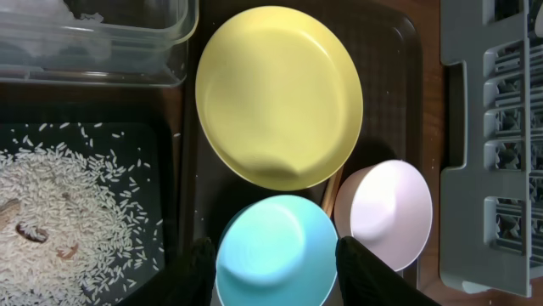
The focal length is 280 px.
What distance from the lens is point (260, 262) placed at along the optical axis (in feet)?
0.925

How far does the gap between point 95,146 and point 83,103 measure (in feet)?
0.119

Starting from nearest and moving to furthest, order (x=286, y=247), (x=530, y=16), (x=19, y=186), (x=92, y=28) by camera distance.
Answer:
(x=92, y=28) → (x=19, y=186) → (x=286, y=247) → (x=530, y=16)

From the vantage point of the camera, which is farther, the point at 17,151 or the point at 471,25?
the point at 471,25

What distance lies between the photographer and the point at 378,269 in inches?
2.68

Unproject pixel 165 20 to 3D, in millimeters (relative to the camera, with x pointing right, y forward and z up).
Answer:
(-97, 246, 119)

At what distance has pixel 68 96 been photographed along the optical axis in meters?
0.219

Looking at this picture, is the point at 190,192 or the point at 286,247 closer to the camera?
the point at 190,192

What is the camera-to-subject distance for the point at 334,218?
31.8 centimetres

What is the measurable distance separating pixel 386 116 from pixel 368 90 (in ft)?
0.138

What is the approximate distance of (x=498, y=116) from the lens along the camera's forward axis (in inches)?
13.42

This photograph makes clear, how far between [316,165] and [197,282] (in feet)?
0.770

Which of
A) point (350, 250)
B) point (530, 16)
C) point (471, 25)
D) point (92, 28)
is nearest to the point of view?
point (350, 250)

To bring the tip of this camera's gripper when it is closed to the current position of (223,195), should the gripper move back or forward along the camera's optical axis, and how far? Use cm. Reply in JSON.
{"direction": "forward", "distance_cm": 17.3}

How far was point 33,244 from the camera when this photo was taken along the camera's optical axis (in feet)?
0.670

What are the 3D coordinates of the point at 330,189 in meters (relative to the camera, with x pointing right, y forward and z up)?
(0.065, 0.318, -0.041)

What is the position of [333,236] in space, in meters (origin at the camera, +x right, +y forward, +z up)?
(0.058, 0.269, -0.081)

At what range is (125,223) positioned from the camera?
234 millimetres

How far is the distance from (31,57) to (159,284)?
0.763 ft

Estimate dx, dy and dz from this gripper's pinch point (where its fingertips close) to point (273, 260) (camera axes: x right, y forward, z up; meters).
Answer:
(0.001, 0.193, -0.078)

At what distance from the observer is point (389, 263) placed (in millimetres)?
305

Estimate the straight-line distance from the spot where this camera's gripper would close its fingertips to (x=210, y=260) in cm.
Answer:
2.2

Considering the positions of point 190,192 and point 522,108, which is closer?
point 190,192

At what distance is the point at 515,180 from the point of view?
319mm

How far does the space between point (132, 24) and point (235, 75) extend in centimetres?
9.8

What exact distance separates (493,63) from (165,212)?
42.6 cm

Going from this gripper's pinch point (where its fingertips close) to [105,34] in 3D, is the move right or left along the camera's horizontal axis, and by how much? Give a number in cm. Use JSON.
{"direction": "left", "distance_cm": 9.5}
